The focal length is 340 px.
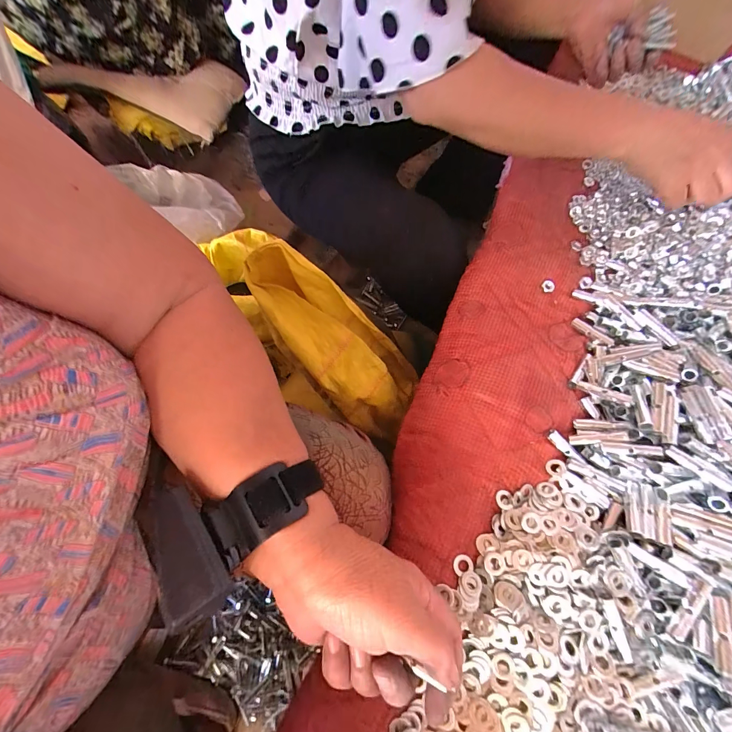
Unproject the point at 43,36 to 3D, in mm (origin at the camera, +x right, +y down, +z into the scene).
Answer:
(-585, -598, 610)

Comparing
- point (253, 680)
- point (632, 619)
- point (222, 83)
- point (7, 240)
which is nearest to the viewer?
point (7, 240)

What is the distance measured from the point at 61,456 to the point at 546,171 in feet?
1.756

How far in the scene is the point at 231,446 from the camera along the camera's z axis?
0.680 ft

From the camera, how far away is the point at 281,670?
539mm

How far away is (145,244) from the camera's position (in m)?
0.213

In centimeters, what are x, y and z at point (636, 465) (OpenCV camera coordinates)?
(22.0, 8.1, 27.4)

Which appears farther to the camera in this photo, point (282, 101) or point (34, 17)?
point (34, 17)

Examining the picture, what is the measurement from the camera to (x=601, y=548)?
0.255 meters

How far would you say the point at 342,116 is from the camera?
481 millimetres

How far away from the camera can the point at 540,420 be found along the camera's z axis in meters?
0.306

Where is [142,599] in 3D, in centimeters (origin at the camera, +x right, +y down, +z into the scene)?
(-17.5, 18.3, 26.3)

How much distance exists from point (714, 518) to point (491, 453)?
160mm

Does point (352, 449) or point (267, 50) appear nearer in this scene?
point (352, 449)

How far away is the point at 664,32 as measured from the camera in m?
0.467

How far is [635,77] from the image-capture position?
1.765ft

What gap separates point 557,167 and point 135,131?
82.8 centimetres

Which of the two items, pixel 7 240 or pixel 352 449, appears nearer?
pixel 7 240

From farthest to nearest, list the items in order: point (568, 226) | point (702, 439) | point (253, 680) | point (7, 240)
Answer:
1. point (253, 680)
2. point (568, 226)
3. point (702, 439)
4. point (7, 240)

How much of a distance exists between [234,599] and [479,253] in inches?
25.95

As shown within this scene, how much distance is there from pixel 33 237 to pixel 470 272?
0.364m

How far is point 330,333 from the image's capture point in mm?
391

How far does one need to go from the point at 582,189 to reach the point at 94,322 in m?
0.541
